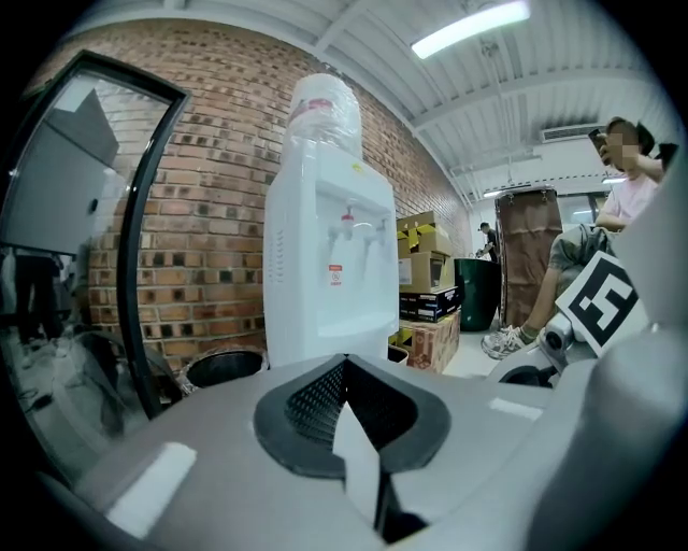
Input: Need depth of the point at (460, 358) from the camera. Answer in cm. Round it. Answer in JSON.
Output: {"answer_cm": 86}
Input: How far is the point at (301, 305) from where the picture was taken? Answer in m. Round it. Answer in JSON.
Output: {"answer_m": 0.25}
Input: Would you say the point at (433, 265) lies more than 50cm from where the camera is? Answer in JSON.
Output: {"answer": true}
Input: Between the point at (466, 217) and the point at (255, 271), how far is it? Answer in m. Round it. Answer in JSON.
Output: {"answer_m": 5.16}
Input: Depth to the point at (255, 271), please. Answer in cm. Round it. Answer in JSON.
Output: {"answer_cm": 57}
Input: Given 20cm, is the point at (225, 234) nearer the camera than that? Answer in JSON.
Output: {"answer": false}
